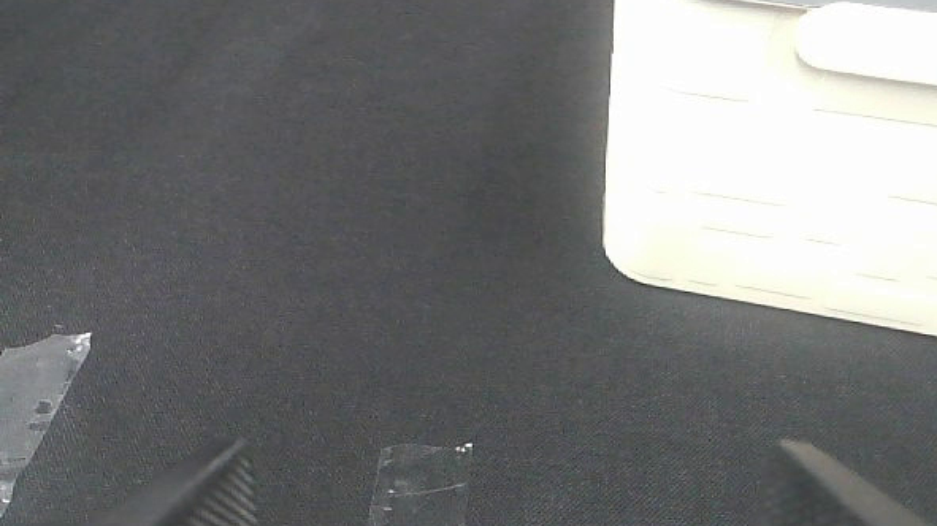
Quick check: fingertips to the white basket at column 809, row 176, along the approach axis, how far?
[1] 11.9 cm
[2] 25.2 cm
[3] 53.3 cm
[2]
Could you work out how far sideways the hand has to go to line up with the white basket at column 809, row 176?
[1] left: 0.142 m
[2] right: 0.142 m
[2]
